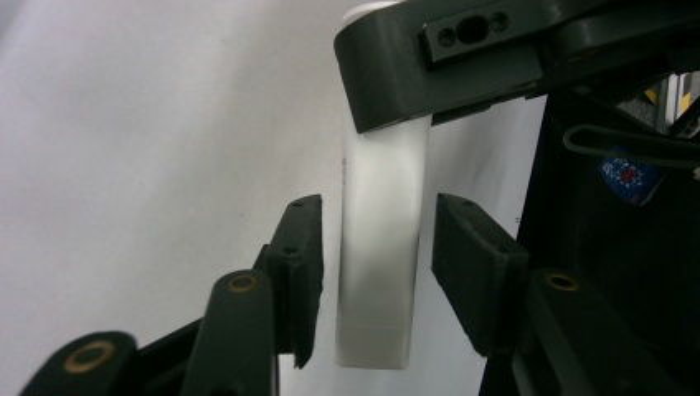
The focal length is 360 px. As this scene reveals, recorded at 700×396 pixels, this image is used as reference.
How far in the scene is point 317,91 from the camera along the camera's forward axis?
192 millimetres

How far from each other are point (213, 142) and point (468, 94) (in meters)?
0.137

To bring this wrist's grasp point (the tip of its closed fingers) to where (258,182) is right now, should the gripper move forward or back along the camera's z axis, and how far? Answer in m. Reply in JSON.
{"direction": "forward", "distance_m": 0.064}

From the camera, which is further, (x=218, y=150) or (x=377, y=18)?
(x=218, y=150)

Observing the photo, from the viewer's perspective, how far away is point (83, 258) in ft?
0.515

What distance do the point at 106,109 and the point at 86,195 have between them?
4.2 centimetres

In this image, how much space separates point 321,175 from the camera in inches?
7.26

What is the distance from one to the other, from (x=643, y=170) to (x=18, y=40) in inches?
15.62

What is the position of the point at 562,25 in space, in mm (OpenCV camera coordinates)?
(40, -33, 67)

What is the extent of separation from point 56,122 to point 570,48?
202 mm

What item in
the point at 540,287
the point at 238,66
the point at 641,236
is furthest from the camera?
the point at 641,236

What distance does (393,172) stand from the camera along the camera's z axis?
3.37 inches

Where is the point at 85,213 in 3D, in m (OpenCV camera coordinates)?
(-0.119, 0.007, 0.160)

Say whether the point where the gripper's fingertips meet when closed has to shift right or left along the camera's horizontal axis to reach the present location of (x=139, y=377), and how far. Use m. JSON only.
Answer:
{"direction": "left", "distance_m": 0.044}

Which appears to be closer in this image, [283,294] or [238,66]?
[283,294]

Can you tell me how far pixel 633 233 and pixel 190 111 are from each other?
303 millimetres

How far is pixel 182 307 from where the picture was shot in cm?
16.1

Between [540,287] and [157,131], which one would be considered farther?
[157,131]

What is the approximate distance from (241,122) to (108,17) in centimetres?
8.4

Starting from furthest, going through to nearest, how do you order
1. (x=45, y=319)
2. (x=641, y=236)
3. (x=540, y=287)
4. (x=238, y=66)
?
(x=641, y=236)
(x=238, y=66)
(x=45, y=319)
(x=540, y=287)

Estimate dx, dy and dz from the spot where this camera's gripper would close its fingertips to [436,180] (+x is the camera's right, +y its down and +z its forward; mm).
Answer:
(38, -17, 83)

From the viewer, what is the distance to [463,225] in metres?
0.086

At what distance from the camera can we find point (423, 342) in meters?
0.180

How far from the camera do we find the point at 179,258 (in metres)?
0.165

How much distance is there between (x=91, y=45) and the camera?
0.567 ft

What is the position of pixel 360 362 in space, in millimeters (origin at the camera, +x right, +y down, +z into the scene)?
(3, 42, 92)

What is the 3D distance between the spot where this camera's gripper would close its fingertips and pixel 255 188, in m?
0.086
